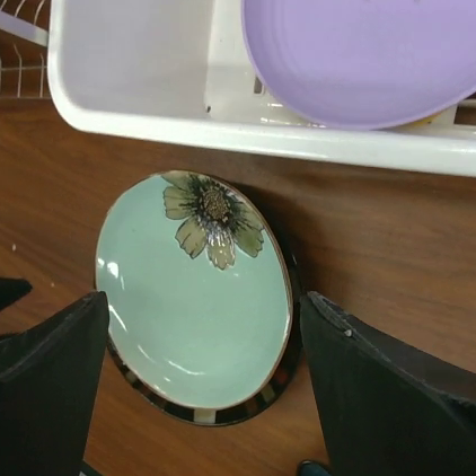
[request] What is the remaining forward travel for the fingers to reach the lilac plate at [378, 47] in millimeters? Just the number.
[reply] 193
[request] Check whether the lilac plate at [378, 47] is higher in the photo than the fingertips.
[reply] Yes
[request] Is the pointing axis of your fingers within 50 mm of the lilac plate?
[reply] No
